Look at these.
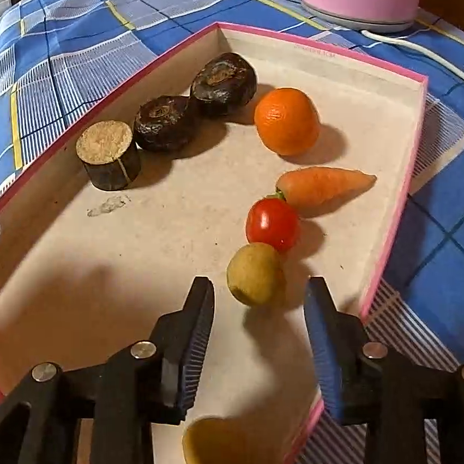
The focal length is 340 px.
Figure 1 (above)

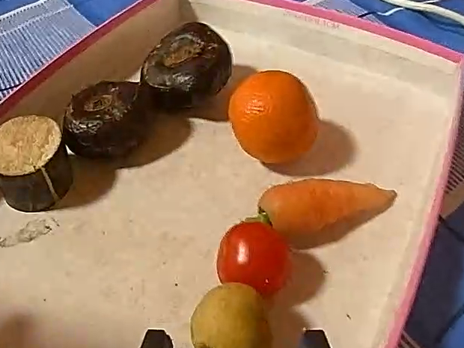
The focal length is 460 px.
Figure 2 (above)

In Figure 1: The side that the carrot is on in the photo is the right.
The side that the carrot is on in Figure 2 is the right.
